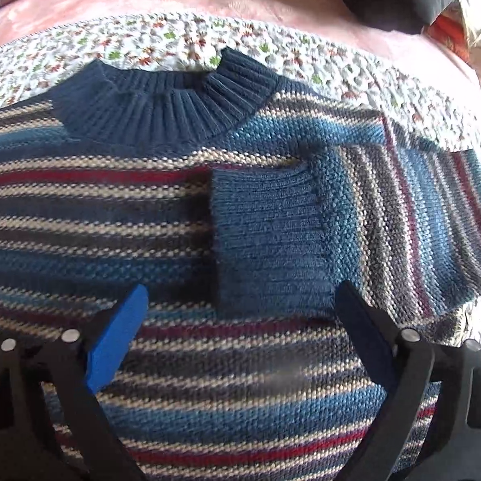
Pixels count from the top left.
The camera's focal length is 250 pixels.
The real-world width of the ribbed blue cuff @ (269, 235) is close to 6.1 centimetres.
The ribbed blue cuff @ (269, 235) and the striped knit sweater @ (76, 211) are 11.6 centimetres apart.
